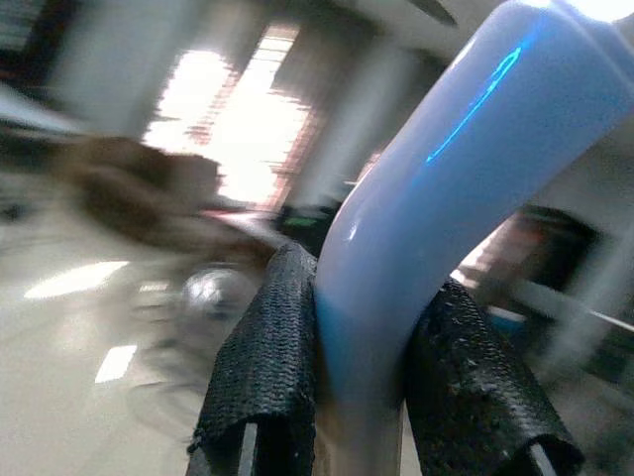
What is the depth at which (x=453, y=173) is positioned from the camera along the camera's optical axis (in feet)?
0.214

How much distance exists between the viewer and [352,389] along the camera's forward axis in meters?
0.077

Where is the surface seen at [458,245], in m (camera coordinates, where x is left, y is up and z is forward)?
(-0.024, -0.002, 0.068)

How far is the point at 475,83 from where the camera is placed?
6.5 centimetres

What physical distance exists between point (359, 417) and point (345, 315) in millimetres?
23

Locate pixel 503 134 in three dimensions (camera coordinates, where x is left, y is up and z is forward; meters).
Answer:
(-0.030, 0.016, 0.063)

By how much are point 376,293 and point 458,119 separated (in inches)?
1.25

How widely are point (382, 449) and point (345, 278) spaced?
0.135ft

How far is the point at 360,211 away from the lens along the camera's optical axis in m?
0.071

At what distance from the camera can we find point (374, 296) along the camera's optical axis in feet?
0.229

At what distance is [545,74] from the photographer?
0.200 ft

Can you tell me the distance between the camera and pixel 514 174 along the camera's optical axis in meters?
0.065

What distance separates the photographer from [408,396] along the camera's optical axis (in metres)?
0.075

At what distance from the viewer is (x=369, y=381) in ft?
0.250

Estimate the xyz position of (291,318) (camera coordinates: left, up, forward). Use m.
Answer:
(0.004, -0.015, 0.069)

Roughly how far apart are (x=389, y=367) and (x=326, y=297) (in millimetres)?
18

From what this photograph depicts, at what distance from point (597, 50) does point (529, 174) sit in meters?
0.020

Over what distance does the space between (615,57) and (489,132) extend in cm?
2.1
